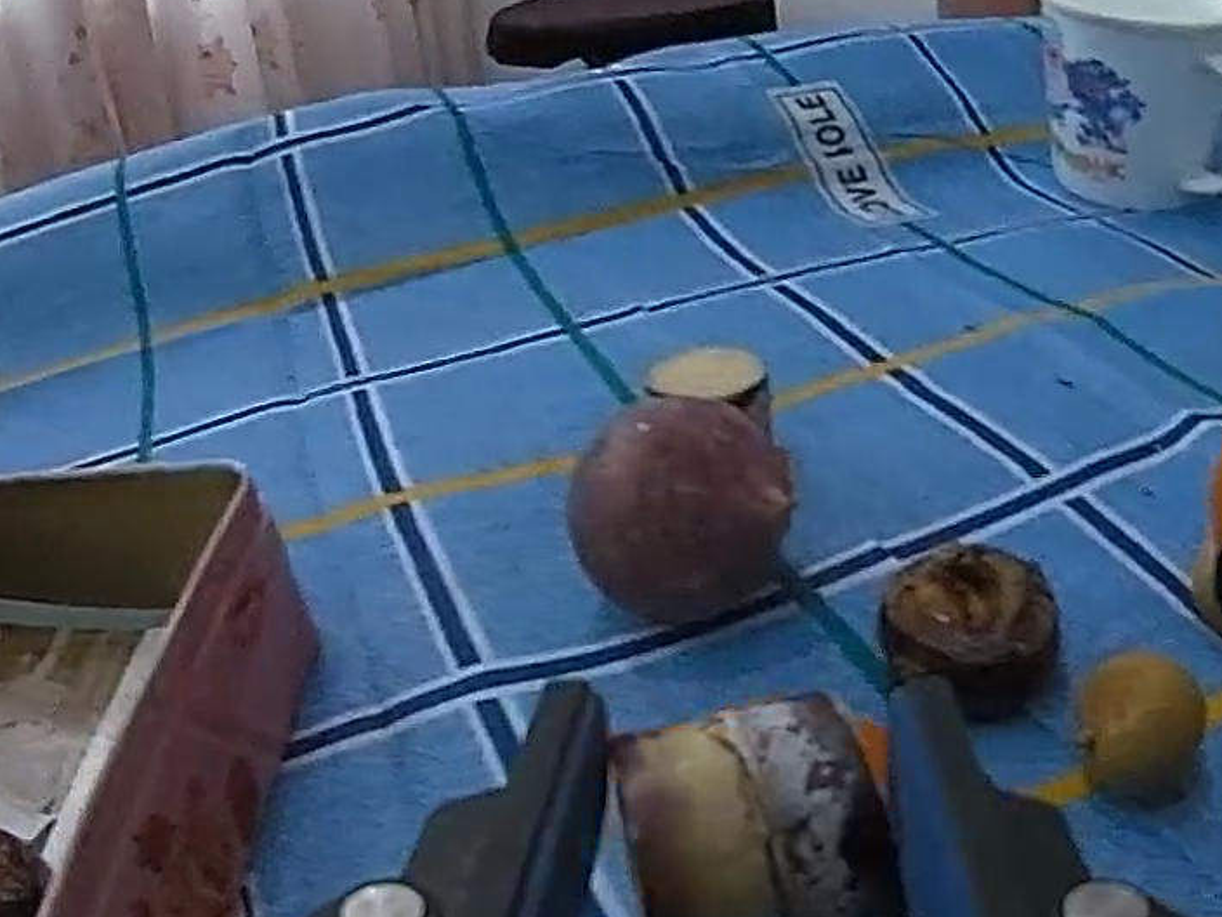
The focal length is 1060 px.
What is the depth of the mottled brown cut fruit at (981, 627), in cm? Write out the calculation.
Real span ≈ 3.8 cm
Edges: (895, 578), (1053, 669)
Span in the image = √((1053 - 895)² + (669 - 578)²) = 182 px
Depth = focal length × real span / span in the image = 1060 × 3.8 / 182 = 22.1 cm
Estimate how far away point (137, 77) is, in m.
1.292
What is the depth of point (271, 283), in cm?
39.5
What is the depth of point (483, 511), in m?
0.275
